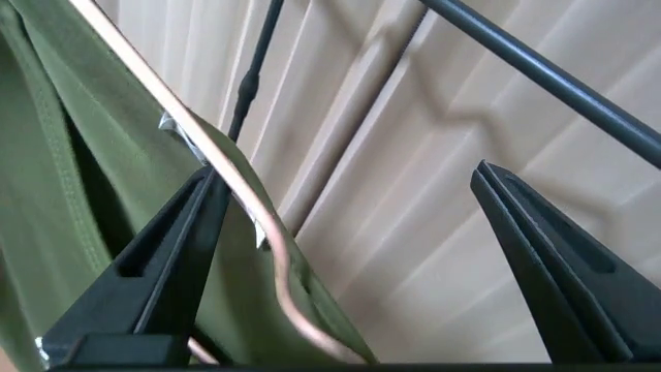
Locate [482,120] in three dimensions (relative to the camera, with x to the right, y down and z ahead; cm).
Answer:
(23.4, -10.3, 50.0)

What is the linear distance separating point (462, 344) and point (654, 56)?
0.578 m

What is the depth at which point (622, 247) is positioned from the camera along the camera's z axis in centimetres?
45.1

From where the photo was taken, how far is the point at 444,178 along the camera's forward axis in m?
0.581

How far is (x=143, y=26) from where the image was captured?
93.5cm

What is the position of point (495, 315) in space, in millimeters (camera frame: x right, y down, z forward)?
(311, 237, 614)

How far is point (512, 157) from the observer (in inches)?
19.31

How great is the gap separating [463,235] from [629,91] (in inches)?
12.28

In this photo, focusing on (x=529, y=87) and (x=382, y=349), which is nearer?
(x=529, y=87)

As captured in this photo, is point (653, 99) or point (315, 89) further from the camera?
point (315, 89)

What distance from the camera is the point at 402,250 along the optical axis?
2.281 feet

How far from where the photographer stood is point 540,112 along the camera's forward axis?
17.39 inches

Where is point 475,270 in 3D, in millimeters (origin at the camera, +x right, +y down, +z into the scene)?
(271, 150, 608)

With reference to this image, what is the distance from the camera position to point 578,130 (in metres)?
0.425

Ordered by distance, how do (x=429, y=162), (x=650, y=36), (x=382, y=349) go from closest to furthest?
1. (x=650, y=36)
2. (x=429, y=162)
3. (x=382, y=349)

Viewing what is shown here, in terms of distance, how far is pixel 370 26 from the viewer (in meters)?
0.543

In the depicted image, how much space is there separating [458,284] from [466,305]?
0.152 feet

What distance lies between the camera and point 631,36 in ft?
1.189

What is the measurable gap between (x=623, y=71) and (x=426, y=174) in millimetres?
299

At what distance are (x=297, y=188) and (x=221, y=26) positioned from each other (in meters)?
0.426

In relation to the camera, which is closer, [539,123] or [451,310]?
[539,123]

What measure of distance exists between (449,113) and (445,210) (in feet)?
0.576

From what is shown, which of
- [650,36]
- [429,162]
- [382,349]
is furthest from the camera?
[382,349]
